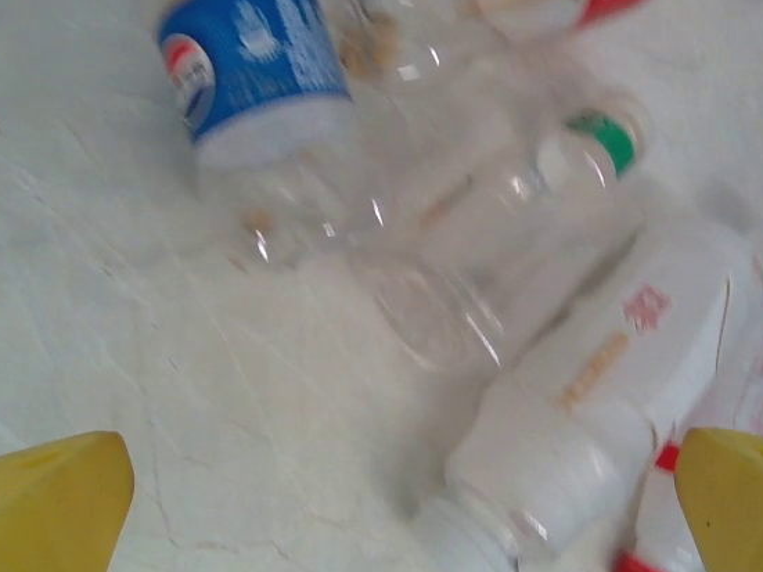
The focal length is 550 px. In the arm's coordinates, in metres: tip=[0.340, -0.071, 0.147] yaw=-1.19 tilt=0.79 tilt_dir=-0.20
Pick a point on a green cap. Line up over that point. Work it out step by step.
Green cap: pixel (605, 140)
Spot straight below the gripper: (236, 404)
Gap right in the image: about 0.142 m
Gap up in the image: about 0.111 m
Image right, in the arm's axes = (cos(yaw), sin(yaw)) = (cos(-1.19), sin(-1.19)) = (0.372, -0.928)
Image up, in the arm's axes = (-sin(yaw), cos(yaw)) = (0.928, 0.372)
Move = gap right * image right + gap up * image up = 0.142 * (0.372, -0.928) + 0.111 * (0.928, 0.372) = (0.156, -0.090) m
New position = tip + move = (0.340, -0.071) + (0.156, -0.090) = (0.496, -0.161) m
Length of the move = sqrt(0.156^2 + (-0.090)^2) = 0.180 m
Lined up already (within 0.02 m)? 0.180 >= 0.02, so no
